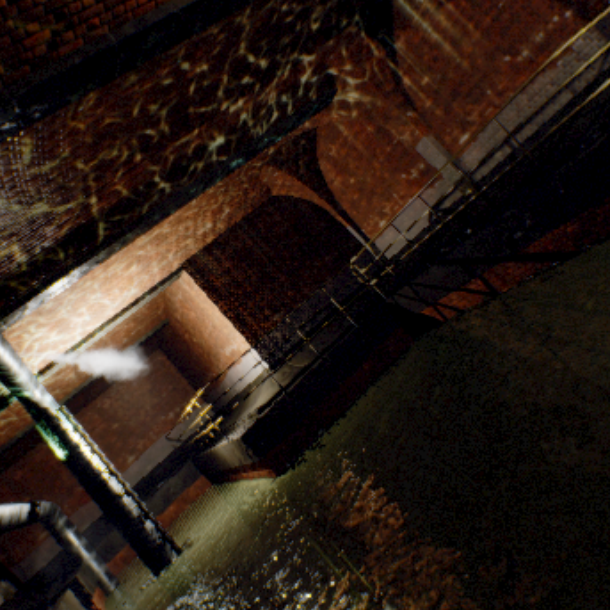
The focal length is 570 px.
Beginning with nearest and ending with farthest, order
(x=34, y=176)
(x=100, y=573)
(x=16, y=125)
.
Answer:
(x=16, y=125)
(x=34, y=176)
(x=100, y=573)

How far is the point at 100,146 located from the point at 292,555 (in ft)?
46.7

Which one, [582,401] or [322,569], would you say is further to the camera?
[322,569]

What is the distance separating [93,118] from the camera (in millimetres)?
7199

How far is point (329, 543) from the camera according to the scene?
12.7 m

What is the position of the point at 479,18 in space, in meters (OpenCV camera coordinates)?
(3.14, -5.29, 10.74)

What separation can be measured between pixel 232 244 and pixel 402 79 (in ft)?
21.0

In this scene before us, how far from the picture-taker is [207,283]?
15675mm

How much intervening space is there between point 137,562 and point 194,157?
1568cm

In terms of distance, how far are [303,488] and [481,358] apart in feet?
16.2

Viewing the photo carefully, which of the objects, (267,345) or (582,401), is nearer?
(582,401)

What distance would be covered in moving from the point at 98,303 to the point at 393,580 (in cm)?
919

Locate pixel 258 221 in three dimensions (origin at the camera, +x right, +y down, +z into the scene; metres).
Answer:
(-1.45, -2.48, 16.73)

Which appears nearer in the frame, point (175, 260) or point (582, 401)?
point (582, 401)

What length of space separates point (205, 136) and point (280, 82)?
1943mm

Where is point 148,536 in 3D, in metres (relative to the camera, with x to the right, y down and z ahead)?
(-3.75, 5.44, 13.22)

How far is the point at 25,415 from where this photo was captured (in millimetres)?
17158

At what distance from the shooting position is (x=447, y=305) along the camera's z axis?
42.6 ft

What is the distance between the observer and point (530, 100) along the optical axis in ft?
36.4

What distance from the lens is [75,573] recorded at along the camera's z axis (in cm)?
1495

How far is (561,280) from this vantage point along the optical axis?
10.3 meters

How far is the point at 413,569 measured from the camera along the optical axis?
40.7 feet

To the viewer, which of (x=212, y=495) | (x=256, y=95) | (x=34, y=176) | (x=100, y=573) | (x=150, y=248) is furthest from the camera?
(x=212, y=495)
